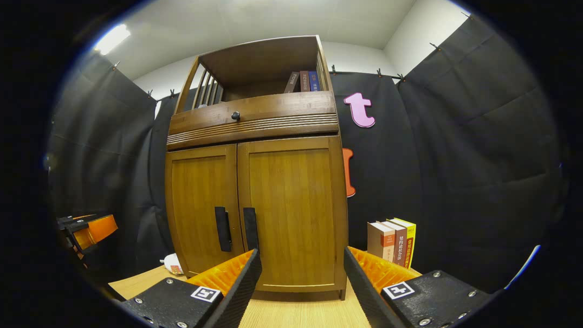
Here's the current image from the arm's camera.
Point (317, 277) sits 37.9 cm from the camera.
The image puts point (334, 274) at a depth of 37.3 cm.
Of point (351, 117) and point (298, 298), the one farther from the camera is point (351, 117).
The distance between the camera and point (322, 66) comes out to 53.5 cm.
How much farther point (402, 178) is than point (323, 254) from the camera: 51.2 cm.
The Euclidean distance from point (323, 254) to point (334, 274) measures 8.7 cm.
